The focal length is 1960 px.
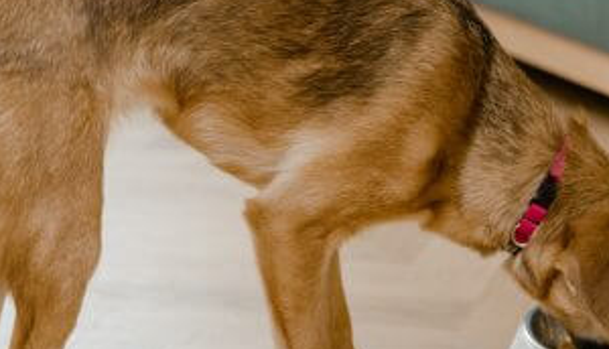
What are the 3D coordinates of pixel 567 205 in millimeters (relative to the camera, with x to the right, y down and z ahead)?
(320, 38, 2375)

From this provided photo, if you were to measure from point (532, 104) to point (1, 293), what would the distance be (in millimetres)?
708

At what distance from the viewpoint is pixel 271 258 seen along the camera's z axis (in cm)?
241

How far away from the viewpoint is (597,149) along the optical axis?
2.44 meters

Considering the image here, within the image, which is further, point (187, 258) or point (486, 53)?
point (187, 258)

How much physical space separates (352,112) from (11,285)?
1.49ft

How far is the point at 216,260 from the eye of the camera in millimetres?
3165

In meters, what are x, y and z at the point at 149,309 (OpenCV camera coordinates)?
(-0.23, 0.20, 2.98)

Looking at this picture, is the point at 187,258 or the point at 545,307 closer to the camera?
the point at 545,307

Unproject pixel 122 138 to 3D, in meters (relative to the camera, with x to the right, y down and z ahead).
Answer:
(-0.35, -0.07, 3.81)

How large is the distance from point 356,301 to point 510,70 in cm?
62

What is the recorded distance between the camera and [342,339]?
8.48 ft

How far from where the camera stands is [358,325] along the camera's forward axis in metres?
2.89

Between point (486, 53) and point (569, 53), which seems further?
point (569, 53)

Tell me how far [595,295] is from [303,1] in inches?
20.6

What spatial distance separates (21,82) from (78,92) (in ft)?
0.22

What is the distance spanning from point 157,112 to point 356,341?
562mm

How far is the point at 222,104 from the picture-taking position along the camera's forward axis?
2.41m

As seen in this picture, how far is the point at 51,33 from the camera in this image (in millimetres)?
2274

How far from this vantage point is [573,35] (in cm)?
351

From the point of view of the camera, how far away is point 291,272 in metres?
2.40
